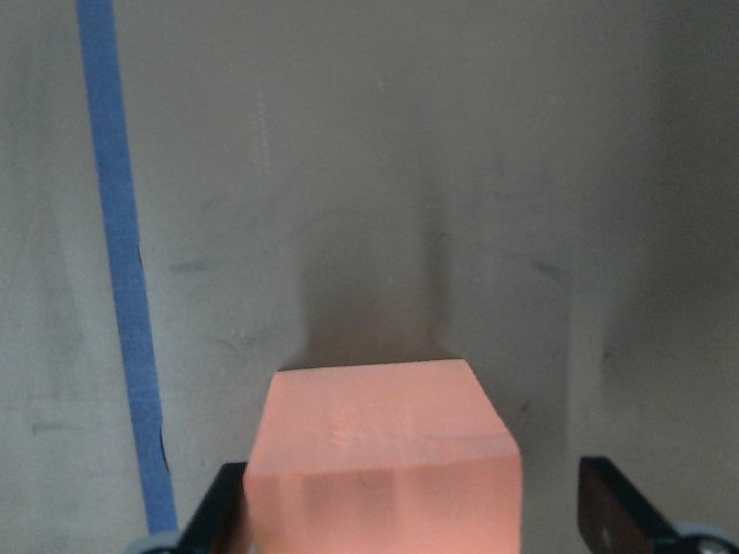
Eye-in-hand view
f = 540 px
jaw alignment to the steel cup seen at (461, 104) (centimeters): Not in view
the block seen at (387, 462) offset from gripper (L/R) (centimeters): left 0.8
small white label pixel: Small white label not visible
